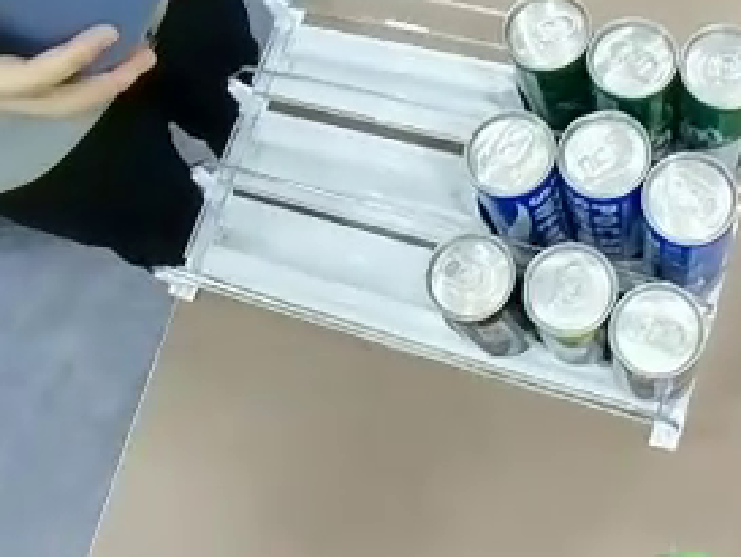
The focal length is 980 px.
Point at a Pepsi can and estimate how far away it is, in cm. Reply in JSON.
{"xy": [508, 153], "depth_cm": 53.7}
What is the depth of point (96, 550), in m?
0.689
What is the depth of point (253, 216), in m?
0.717
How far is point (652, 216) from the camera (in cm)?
50.4
